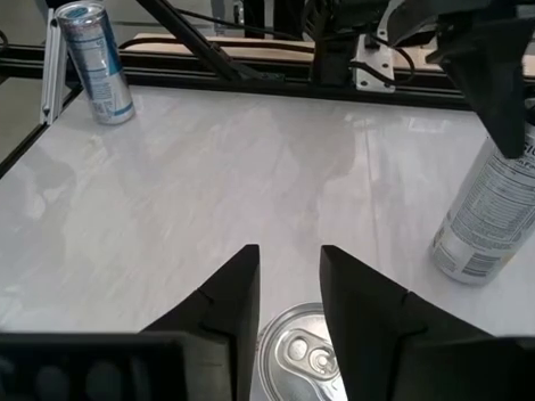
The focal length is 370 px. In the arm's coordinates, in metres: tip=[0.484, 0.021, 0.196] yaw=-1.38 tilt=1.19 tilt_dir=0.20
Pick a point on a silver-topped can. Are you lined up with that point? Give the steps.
Silver-topped can: pixel (303, 354)
Spot straight below the gripper: (285, 360)
Gap right in the image ≈ 0.007 m
Gap up in the image ≈ 0.002 m
Image right, in the arm's axes = (cos(yaw), sin(yaw)) = (cos(-1.38), sin(-1.38)) = (0.190, -0.982)
Image up, in the arm's axes = (-sin(yaw), cos(yaw)) = (0.982, 0.190)
Move = gap right * image right + gap up * image up = 0.007 * (0.190, -0.982) + 0.002 * (0.982, 0.190) = (0.003, -0.006) m
Target = tip + move = (0.484, 0.021) + (0.003, -0.006) = (0.487, 0.015) m
Length of the move = sqrt(0.003^2 + (-0.006)^2) = 0.007 m
Lined up (within 0.02 m)? 0.007 < 0.02, so yes
